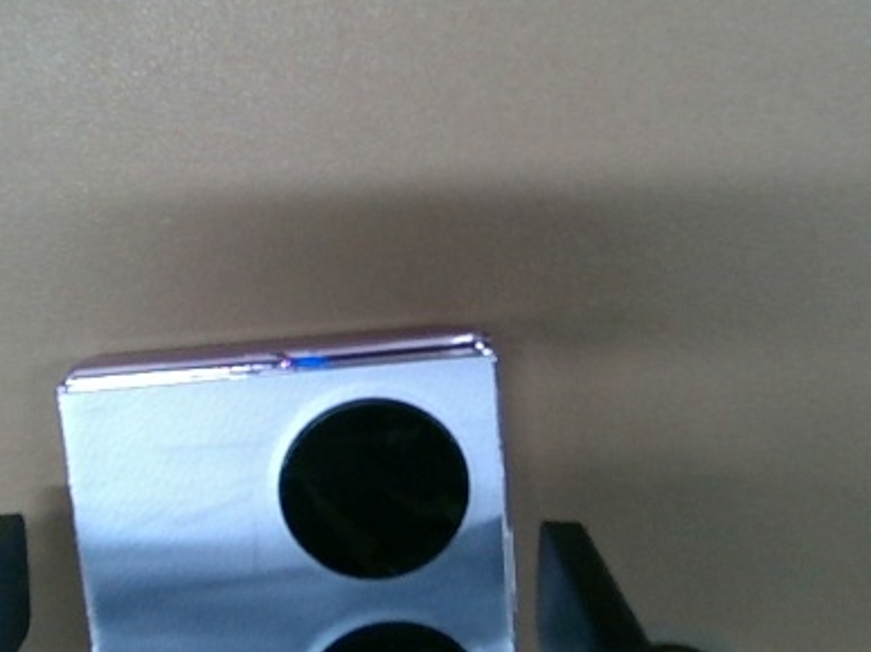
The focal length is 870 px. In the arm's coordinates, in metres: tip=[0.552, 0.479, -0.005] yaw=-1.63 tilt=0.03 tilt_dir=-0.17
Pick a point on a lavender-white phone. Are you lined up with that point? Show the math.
Lavender-white phone: at (183, 538)
Where the gripper would land: (290, 542)
Offset right in the image ≈ -0.017 m
Offset up in the image ≈ 0.010 m
Image right, in the arm's axes = (cos(yaw), sin(yaw)) = (cos(-1.63), sin(-1.63)) = (-0.059, -0.998)
Image up, in the arm's axes = (-sin(yaw), cos(yaw)) = (0.998, -0.059)
Move = offset right × image right + offset up × image up = -0.017 × (-0.059, -0.998) + 0.010 × (0.998, -0.059) = (0.011, 0.016) m
Goal = tip + move = (0.552, 0.479) + (0.011, 0.016) = (0.563, 0.495) m
Distance to move = √(0.011² + 0.016²) = 0.019 m
Lined up (within 0.02 m)? 0.019 < 0.02, so yes
